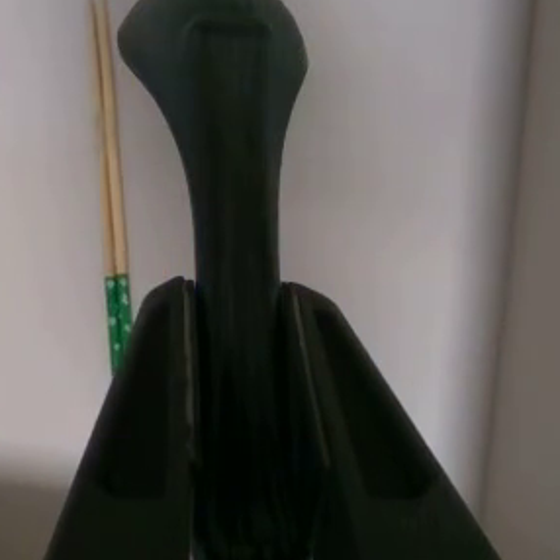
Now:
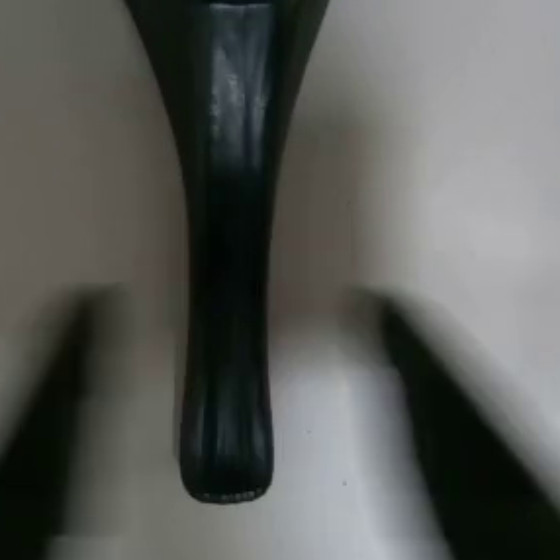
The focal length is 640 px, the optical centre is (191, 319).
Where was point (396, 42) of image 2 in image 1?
[343, 140]
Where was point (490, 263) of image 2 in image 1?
[385, 223]
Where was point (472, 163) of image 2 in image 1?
[375, 183]
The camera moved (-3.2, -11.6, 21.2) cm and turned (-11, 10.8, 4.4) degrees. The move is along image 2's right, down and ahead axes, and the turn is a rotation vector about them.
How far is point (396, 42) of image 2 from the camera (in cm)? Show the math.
In image 1: (343, 140)
Lens distortion: small
Without the rotation = (343, 140) rotated by (11, -10.8, -4.4) degrees = (207, -3)
Parallax in x = 207 − 396 = -189 px
Pixels from centre = 207 − 191 = 16 px
Depth = (focal length × move right − pixels from centre × move ahead) ÷ parallax = (640 × (-3.2) − 16 × 21.2) ÷ (-189) = (-2048 − 339.2) ÷ (-189) = -2387.2 ÷ (-189) = 12.6 cm
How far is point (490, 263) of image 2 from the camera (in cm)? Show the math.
In image 1: (385, 223)
Lens distortion: small
Without the rotation = (385, 223) rotated by (11, -10.8, -4.4) degrees = (252, 88)
Parallax in x = 252 − 490 = -238 px
Pixels from centre = 252 − 191 = 61 px
Depth = (focal length × move right − pixels from centre × move ahead) ÷ parallax = (640 × (-3.2) − 61 × 21.2) ÷ (-238) = (-2048 − 1293.2) ÷ (-238) = -3341.2 ÷ (-238) = 14.0 cm
